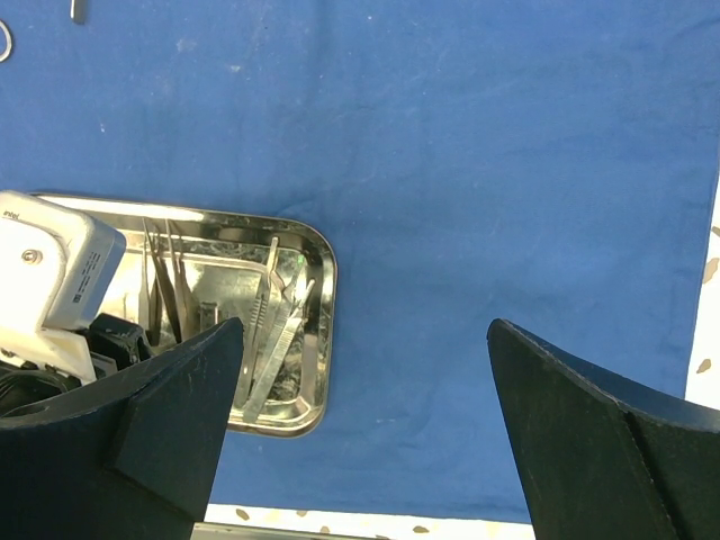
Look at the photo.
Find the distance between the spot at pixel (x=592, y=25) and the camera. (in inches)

Looks like 10.3 in.

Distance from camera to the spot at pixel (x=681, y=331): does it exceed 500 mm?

nope

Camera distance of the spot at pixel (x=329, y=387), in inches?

Its depth is about 12.8 in.

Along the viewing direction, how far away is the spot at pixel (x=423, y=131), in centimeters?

Looks like 28.2 cm.

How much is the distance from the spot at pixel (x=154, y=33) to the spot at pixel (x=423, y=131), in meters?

Estimated: 0.185 m.

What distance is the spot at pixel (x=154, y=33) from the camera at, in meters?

The depth is 0.283 m.

